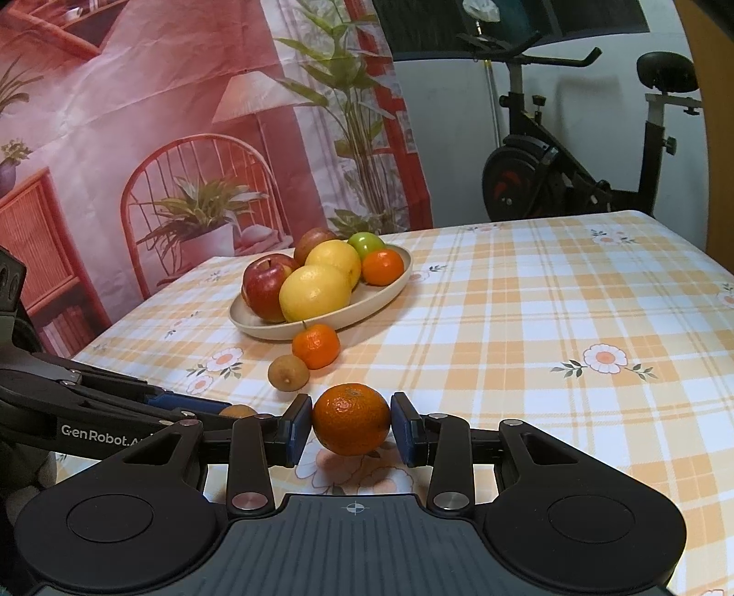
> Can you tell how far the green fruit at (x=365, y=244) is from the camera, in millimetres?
356 mm
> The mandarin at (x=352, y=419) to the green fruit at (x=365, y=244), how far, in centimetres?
25.6 cm
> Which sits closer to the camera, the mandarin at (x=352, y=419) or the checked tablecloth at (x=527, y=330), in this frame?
the mandarin
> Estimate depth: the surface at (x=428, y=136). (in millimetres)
1336 mm
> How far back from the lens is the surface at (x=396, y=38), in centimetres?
123.1 cm
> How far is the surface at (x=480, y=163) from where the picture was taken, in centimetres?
142.9 cm
